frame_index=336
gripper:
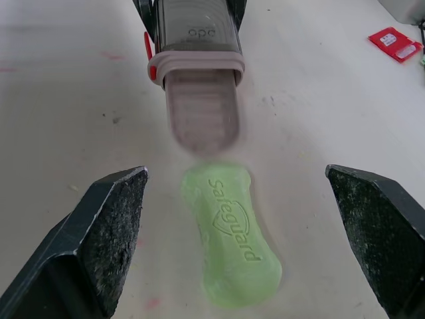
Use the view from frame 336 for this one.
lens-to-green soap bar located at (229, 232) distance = 15cm.
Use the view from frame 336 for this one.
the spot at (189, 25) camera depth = 16cm.
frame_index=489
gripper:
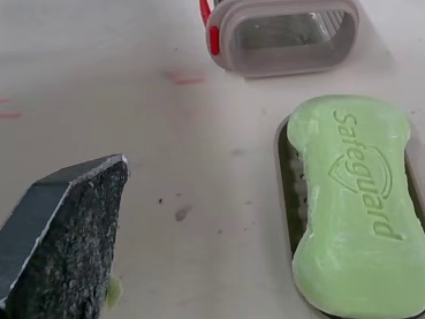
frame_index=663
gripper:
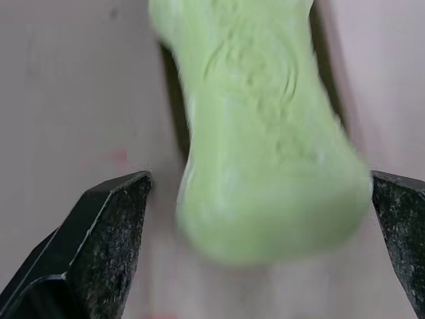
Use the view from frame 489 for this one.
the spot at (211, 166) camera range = 20cm.
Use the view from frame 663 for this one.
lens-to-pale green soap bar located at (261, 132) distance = 8cm.
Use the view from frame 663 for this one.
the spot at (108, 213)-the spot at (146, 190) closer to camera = The spot at (108, 213).
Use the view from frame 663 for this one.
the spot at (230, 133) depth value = 8cm.
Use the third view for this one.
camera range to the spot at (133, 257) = 8cm.
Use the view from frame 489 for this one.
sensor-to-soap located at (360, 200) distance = 15cm.
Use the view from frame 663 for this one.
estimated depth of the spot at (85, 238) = 6cm.
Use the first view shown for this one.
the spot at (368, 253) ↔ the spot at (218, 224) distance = 9cm.
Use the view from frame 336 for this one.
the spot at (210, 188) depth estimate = 17cm.
